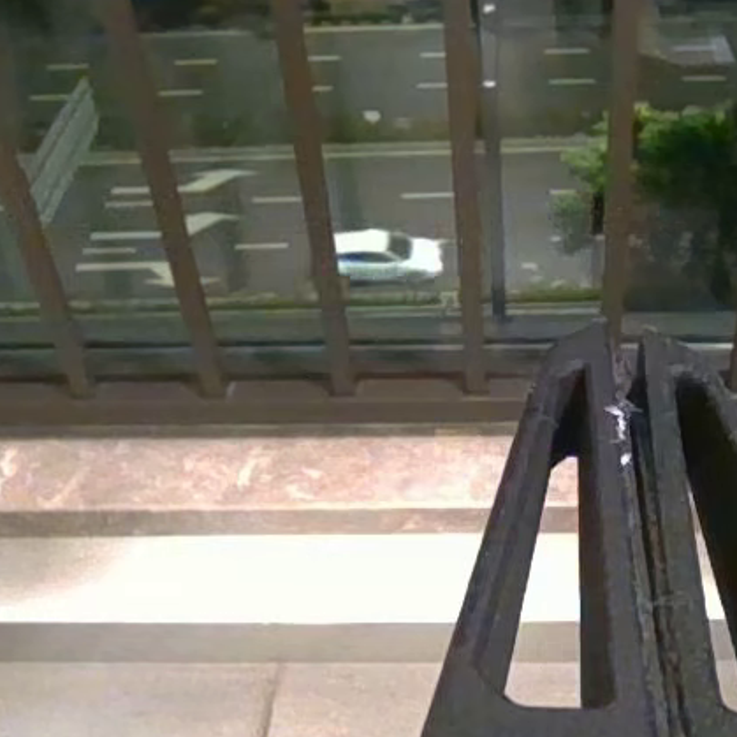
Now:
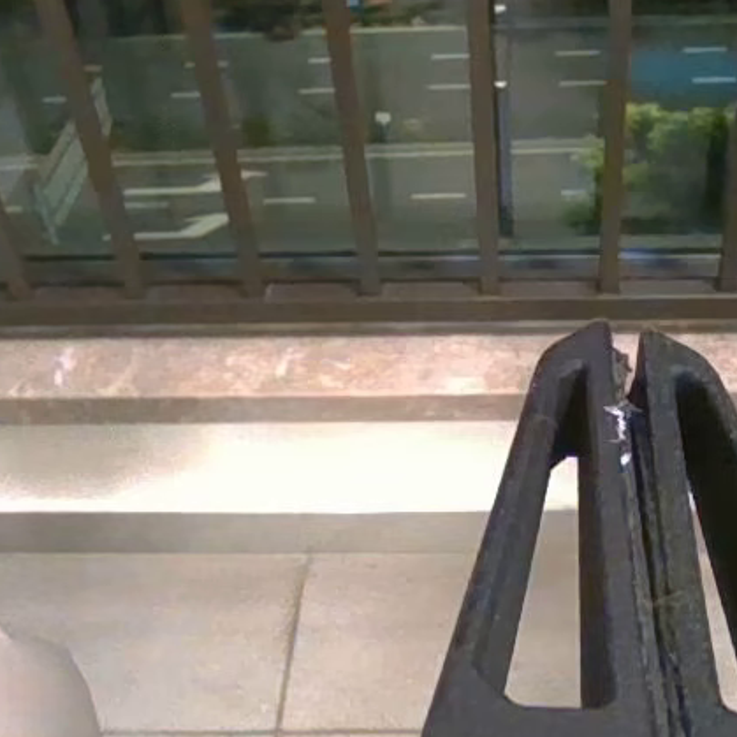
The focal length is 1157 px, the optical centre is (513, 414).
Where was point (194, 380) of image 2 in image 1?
[148, 490]
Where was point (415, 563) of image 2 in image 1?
[396, 674]
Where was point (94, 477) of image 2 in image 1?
[39, 586]
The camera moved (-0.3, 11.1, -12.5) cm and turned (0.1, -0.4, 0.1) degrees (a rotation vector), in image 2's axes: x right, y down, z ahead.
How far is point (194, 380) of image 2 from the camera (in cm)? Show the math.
In image 1: (148, 490)
Lens distortion: small
With the camera's turn undone = (148, 490) rotated by (-0.1, 0.4, -0.1) degrees = (157, 492)
Parallax in y = 492 - 380 = 112 px
Pixels from centre = 492 - 414 = 78 px
Depth = (focal length * move down - pixels from centre * move ahead) / parallax = (1157 * 11.1 - 78 * (-12.5)) / 112 = (12842.7 - (-975)) / 112 = 13817.7 / 112 = 123.4 cm
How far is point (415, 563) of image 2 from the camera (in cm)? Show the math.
In image 1: (396, 674)
Lens distortion: small
With the camera's turn undone = (396, 674) rotated by (-0.1, 0.4, -0.1) degrees = (405, 676)
Parallax in y = 676 - 563 = 113 px
Pixels from centre = 676 - 414 = 262 px
Depth = (focal length * move down - pixels from centre * move ahead) / parallax = (1157 * 11.1 - 262 * (-12.5)) / 113 = (12842.7 - (-3275)) / 113 = 16117.7 / 113 = 142.6 cm
